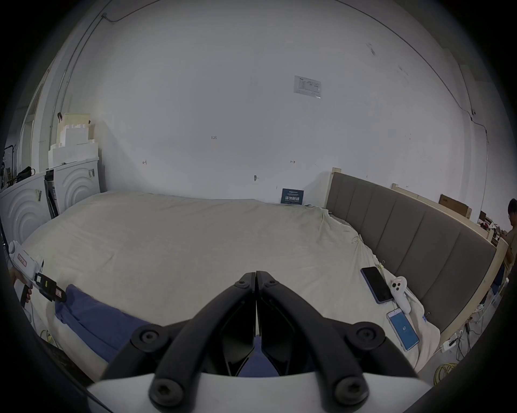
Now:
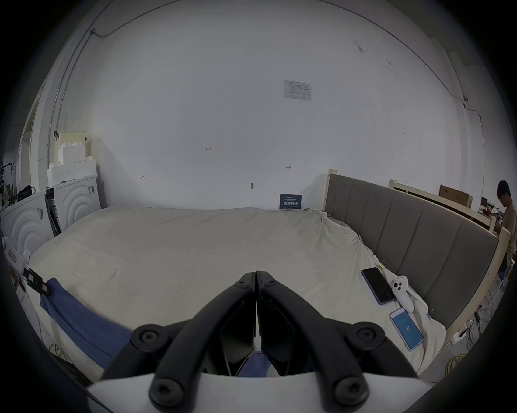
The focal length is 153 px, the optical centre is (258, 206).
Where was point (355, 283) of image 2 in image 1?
[354, 281]
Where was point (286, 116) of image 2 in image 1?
[294, 111]
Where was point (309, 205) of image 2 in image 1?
[310, 202]
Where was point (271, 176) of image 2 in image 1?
[274, 170]
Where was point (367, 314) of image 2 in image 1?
[365, 312]
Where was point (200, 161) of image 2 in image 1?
[204, 150]
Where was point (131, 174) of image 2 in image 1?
[132, 159]
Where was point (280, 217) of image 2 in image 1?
[281, 211]
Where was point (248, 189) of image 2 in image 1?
[250, 182]
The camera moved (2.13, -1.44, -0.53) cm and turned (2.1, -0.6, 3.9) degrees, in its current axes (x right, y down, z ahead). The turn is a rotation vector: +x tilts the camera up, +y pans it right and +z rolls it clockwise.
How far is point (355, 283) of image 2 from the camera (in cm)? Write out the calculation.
Same point in image 1: (354, 281)
Lens distortion: too large to triangulate
Depth by eye ~ 40.8 cm
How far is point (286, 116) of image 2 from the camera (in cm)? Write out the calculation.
Same point in image 1: (294, 111)
Lens distortion: too large to triangulate
Depth by eye ~ 101.2 cm
